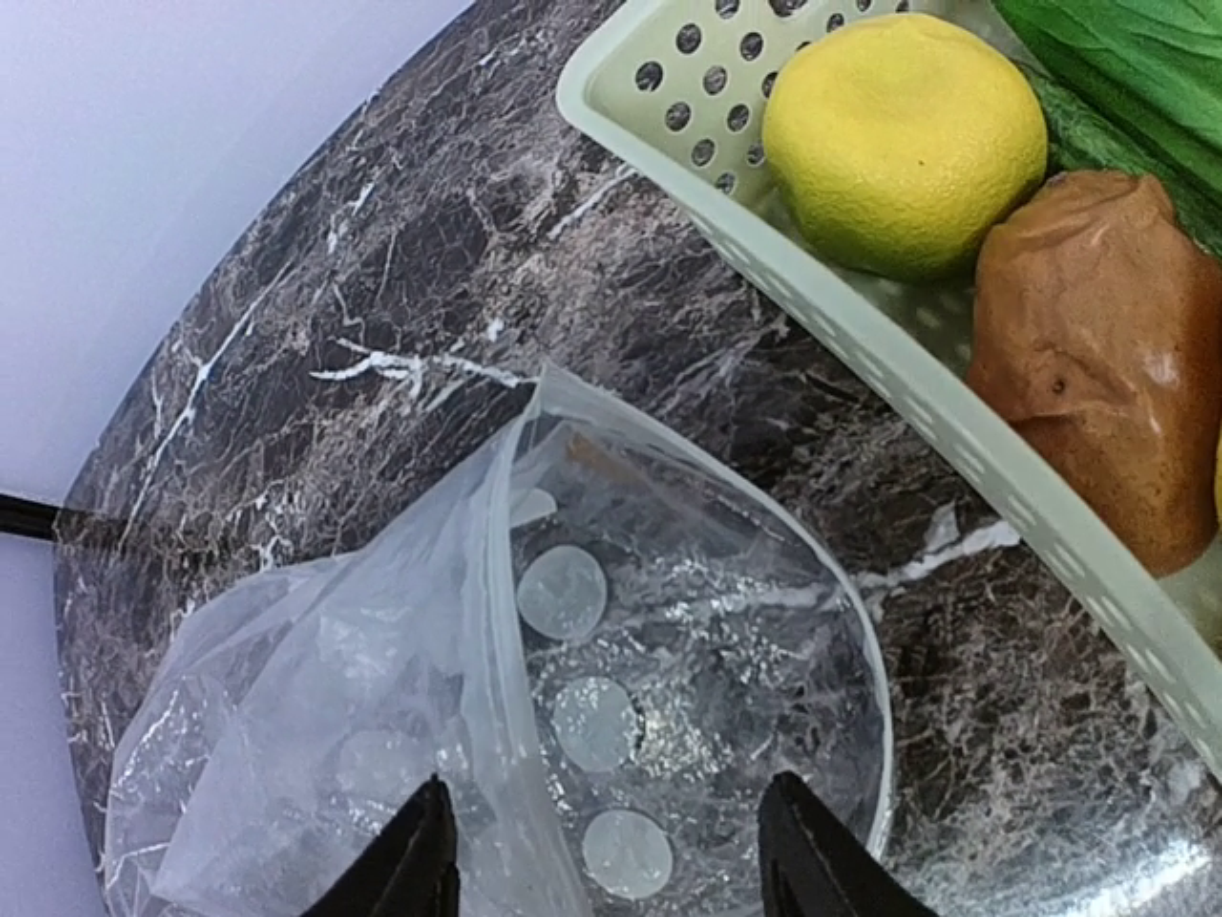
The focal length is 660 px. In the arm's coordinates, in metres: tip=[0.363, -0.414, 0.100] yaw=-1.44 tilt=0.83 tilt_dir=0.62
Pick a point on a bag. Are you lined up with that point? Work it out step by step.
Bag: pixel (690, 658)
Where the gripper would land if lowered straight down: (751, 738)
Gap right in the picture ≈ -0.017 m
Gap up in the picture ≈ 0.023 m
Picture right, in the arm's axes = (cos(yaw), sin(yaw)) = (cos(-1.44), sin(-1.44)) = (0.130, -0.991)
Picture up, in the arm's axes = (-sin(yaw), cos(yaw)) = (0.991, 0.130)
Move = gap right × picture right + gap up × picture up = -0.017 × (0.130, -0.991) + 0.023 × (0.991, 0.130) = (0.021, 0.020) m
Goal = tip + move = (0.363, -0.414) + (0.021, 0.020) = (0.384, -0.394) m
Distance to move = √(0.021² + 0.020²) = 0.029 m
Lined up (within 0.02 m)? 0.029 ≥ 0.02, so no
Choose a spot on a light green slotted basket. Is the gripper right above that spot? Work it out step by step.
Light green slotted basket: pixel (669, 85)
Where the gripper would land if lowered straight down: (751, 738)
Gap right in the picture ≈ 0.012 m (measured in the arm's xy plane; from this camera angle, the point appears left of the landing spot)
Gap up in the picture ≈ 0.155 m
Picture right, in the arm's axes = (cos(yaw), sin(yaw)) = (cos(-1.44), sin(-1.44)) = (0.130, -0.991)
Picture up, in the arm's axes = (-sin(yaw), cos(yaw)) = (0.991, 0.130)
Move = gap right × picture right + gap up × picture up = 0.012 × (0.130, -0.991) + 0.155 × (0.991, 0.130) = (0.155, 0.008) m
Goal = tip + move = (0.363, -0.414) + (0.155, 0.008) = (0.518, -0.406) m
Distance to move = √(0.155² + 0.008²) = 0.155 m
Lined up (within 0.02 m)? 0.155 ≥ 0.02, so no
